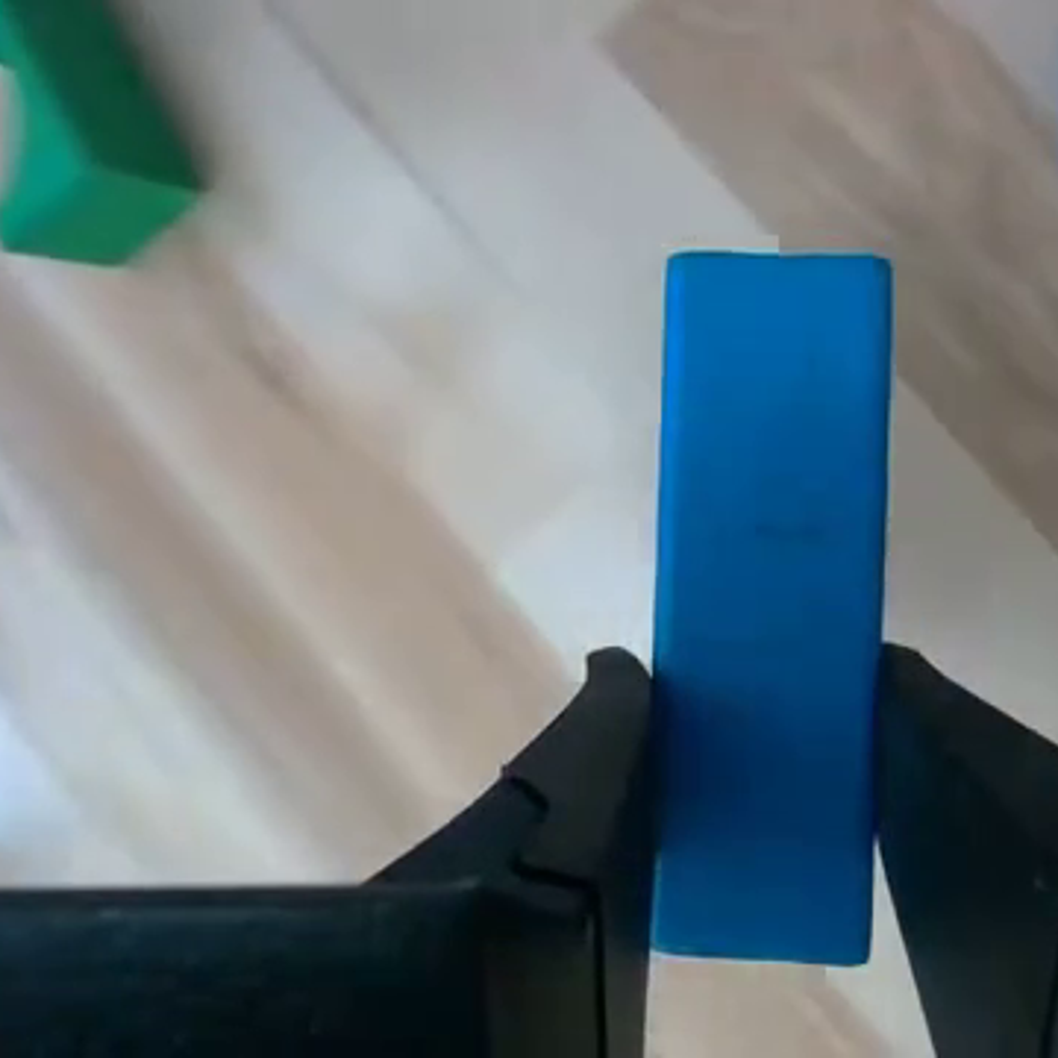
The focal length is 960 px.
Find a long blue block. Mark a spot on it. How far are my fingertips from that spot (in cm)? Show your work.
Where the fingertips would meet: at (758, 705), depth ≈ 11.0 cm
Long blue block: at (774, 392), depth ≈ 9.9 cm
Ahead = object depth - fingertip depth = 9.9 - 11.0 = -1.1 cm
Right of the fingertips ≈ 0.1 cm
Down from the fingertips ≈ -3.4 cm
Distance = √(ahead² + right² + down²) = √((-1.1)² + 0.1² + (-3.4)²) = 3.6 cm
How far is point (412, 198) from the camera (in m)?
0.19
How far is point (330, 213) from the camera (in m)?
0.19
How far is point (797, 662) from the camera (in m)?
0.10
